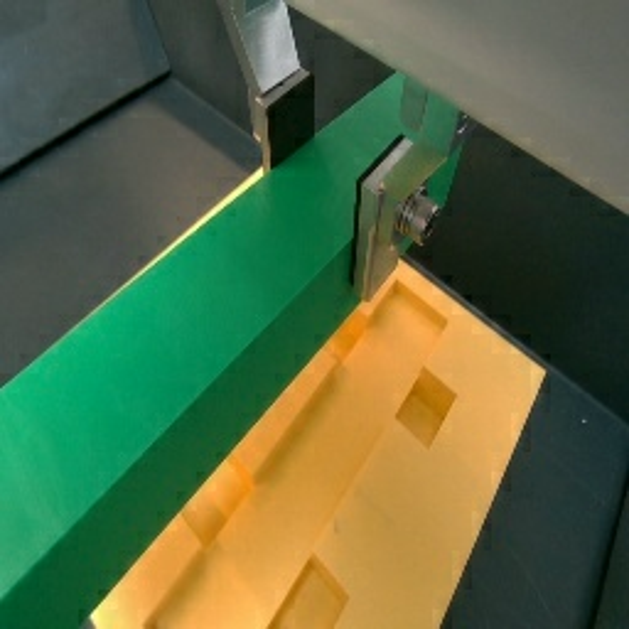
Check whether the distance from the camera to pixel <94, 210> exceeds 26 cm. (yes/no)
Yes.

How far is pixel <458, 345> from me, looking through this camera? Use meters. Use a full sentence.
Pixel <458, 345> appears at a camera distance of 0.237 m.

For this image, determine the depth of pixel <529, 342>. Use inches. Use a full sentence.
The depth of pixel <529, 342> is 11.8 in.

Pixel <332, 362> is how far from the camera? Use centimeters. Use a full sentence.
Seen from the camera, pixel <332, 362> lies at a depth of 22.9 cm.

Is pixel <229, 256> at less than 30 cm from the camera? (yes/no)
Yes.

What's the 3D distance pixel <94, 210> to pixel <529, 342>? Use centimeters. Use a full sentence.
A string stretched from pixel <94, 210> to pixel <529, 342> would measure 39.1 cm.

